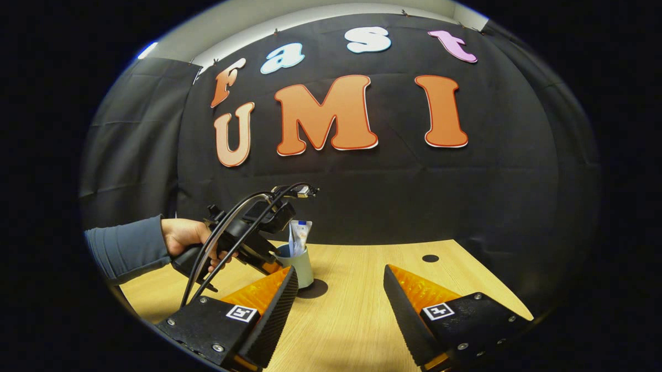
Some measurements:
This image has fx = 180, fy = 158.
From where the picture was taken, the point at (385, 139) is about 50 centimetres away.
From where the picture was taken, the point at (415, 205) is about 52 centimetres away.
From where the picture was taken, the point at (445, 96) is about 41 centimetres away.
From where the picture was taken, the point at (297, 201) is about 63 centimetres away.
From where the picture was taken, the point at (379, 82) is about 47 centimetres away.
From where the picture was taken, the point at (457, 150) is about 44 centimetres away.
